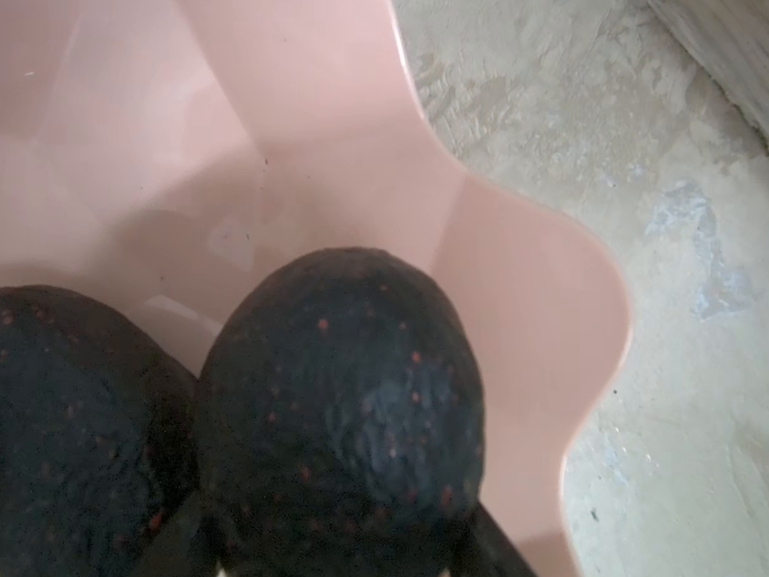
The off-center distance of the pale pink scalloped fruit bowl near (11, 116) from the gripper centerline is 3.5 in to the left.
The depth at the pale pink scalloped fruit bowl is 4.8 in.
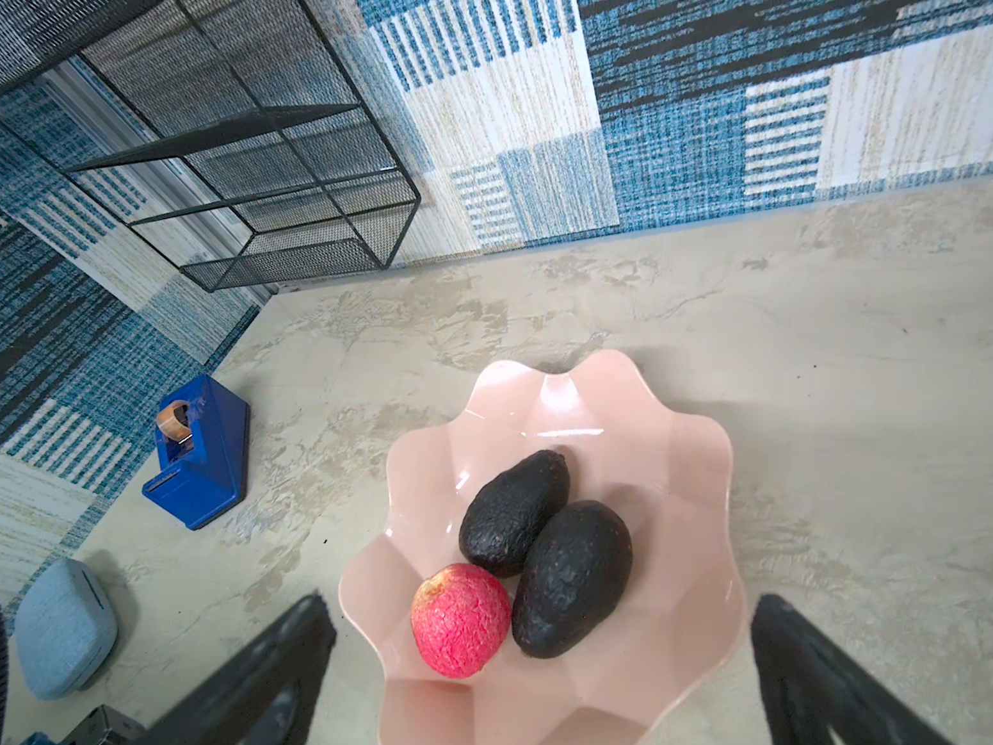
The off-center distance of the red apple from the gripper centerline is 1.8 in to the left.
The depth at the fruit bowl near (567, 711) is 9.2 in.
